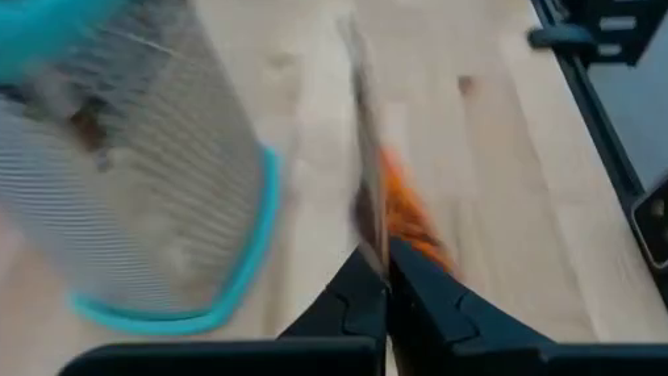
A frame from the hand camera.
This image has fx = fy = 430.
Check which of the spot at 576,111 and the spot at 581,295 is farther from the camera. the spot at 576,111
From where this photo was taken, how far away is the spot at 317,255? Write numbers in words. twenty-eight centimetres
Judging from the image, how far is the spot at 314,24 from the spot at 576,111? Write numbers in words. twenty-six centimetres
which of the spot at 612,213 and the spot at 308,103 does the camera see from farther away the spot at 308,103
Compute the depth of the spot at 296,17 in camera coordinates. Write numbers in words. forty-five centimetres
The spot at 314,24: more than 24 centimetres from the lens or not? yes
